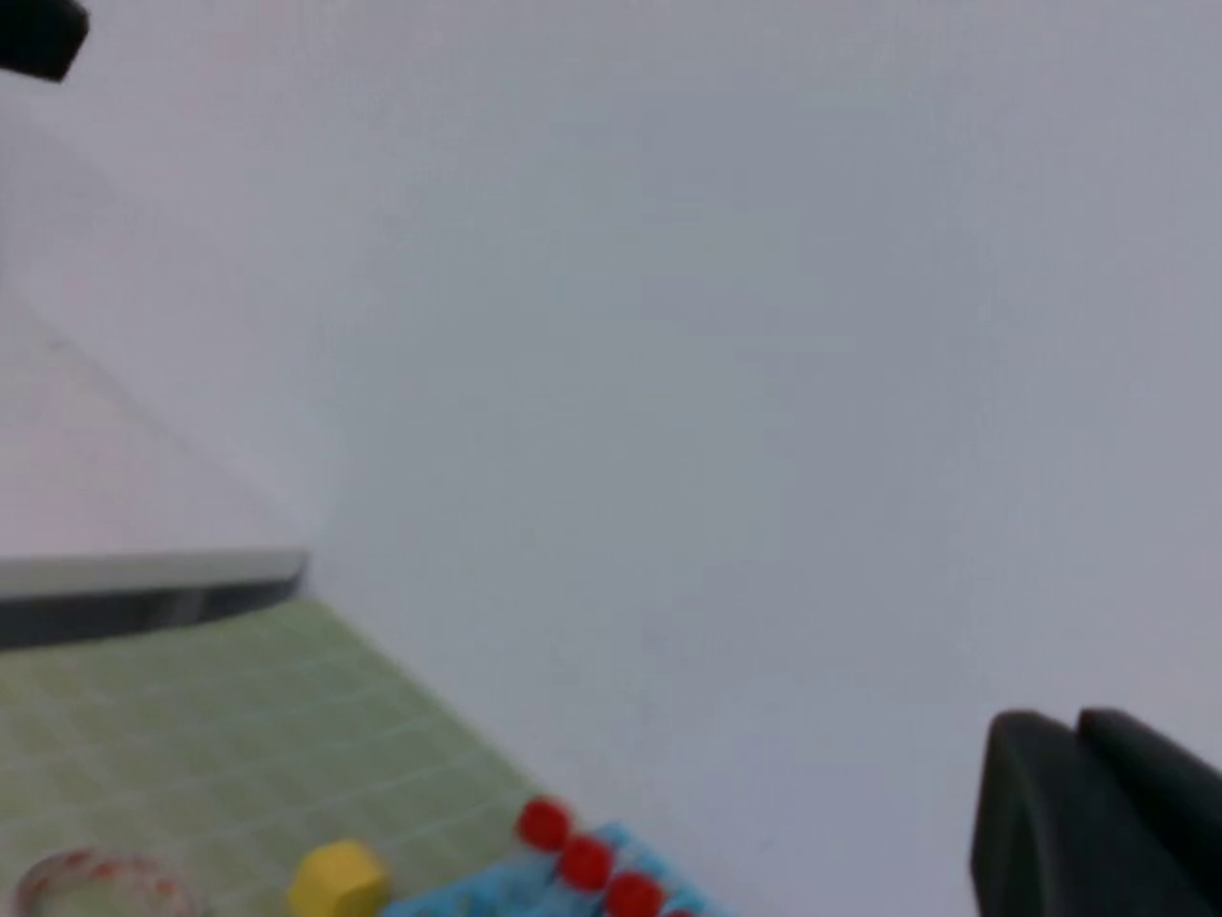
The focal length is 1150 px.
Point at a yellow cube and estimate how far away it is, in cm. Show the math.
Location: (340, 879)
Endpoints: (294, 878), (388, 878)
Size in pixels = 388 - 294 = 94 px
Physical size: about 5.2 cm
Depth = focal length * physical size / size in pixels = 1150 * 5.2 / 94 = 63.6 cm
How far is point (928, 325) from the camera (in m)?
0.635
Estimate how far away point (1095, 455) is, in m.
0.581
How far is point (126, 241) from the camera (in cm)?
111.4
